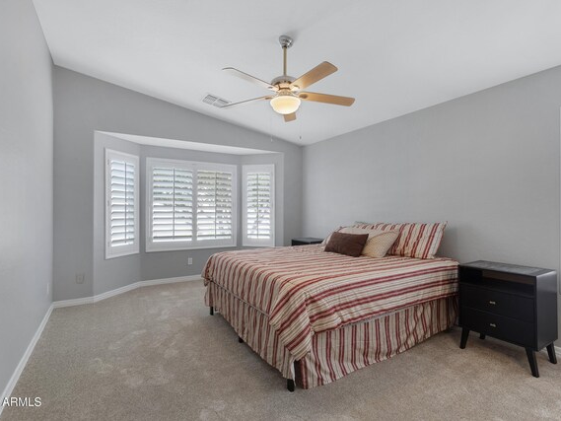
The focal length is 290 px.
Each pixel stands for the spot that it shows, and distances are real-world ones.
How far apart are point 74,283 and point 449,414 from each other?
4319 millimetres

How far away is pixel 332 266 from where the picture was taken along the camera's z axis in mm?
2697

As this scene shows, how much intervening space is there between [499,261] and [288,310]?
7.47ft

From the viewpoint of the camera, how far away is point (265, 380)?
7.13 ft

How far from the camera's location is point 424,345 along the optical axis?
272 centimetres

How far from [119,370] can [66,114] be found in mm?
3300

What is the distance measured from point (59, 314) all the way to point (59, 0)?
331 cm

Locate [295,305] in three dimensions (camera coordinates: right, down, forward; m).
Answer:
(0.10, 0.63, 1.95)

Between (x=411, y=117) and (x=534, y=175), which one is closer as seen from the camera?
(x=534, y=175)

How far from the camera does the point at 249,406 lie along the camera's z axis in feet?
6.13

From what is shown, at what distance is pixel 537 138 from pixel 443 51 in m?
1.18

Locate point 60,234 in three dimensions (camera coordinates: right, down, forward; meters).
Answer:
(-2.82, 0.30, 3.85)

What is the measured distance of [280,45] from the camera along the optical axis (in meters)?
2.69

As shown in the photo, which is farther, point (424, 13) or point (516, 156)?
point (516, 156)

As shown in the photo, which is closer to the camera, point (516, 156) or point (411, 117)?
point (516, 156)

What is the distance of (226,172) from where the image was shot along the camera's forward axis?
217 inches

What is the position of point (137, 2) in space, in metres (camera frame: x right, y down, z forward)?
(-1.18, -1.72, 2.46)

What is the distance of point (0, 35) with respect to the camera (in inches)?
77.9

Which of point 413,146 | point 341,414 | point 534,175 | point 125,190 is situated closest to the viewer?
point 341,414

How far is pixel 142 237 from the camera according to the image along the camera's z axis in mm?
4833

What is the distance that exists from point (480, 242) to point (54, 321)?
4.69m

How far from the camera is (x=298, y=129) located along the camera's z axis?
191 inches

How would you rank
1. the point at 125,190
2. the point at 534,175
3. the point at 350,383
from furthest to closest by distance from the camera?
1. the point at 125,190
2. the point at 534,175
3. the point at 350,383
